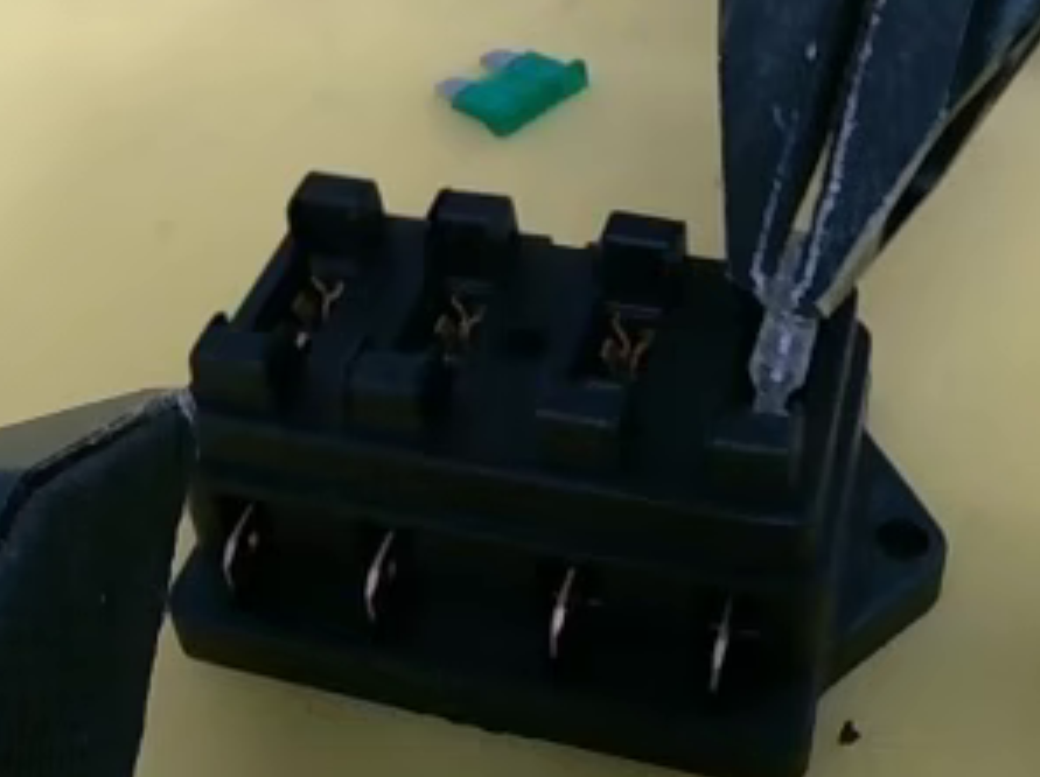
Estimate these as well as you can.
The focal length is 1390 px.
Which way should the wrist camera pan, right or left, to push the pale small fuse out of the image soonest?
=> Left.
Is the pale small fuse less or more of a hazard to an arm working on the left side of the view than to one on the right?
=> Less.
